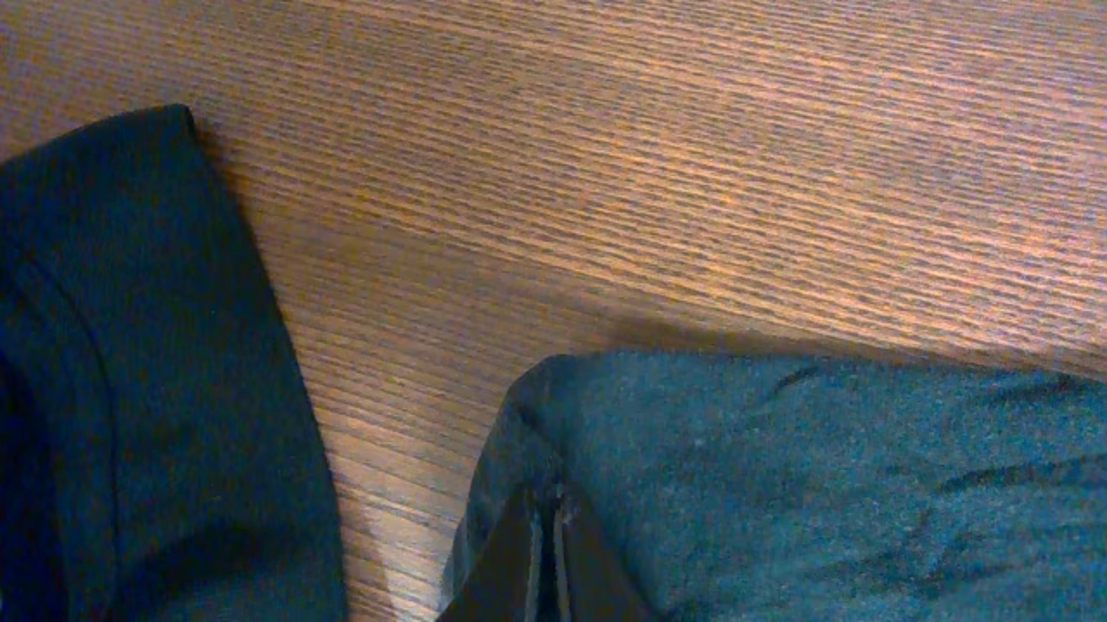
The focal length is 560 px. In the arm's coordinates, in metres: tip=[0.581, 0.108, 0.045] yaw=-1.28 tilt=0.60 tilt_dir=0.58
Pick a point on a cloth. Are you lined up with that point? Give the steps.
Cloth: pixel (817, 489)
Where the gripper would land if lowered straight down: (584, 470)
Offset right in the picture ≈ 0.053 m
Offset up in the picture ≈ -0.003 m
Picture right, in the arm's axes = (cos(yaw), sin(yaw)) = (cos(-1.28), sin(-1.28)) = (0.287, -0.958)
Picture up, in the arm's axes = (-sin(yaw), cos(yaw)) = (0.958, 0.287)
Move = offset right × picture right + offset up × picture up = 0.053 × (0.287, -0.958) + (-0.003) × (0.958, 0.287) = (0.012, -0.052) m
Target = tip + move = (0.581, 0.108) + (0.012, -0.052) = (0.593, 0.056) m
Length of the move = √(0.012² + (-0.052)²) = 0.053 m
Lined up (within 0.02 m)? 0.053 ≥ 0.02, so no
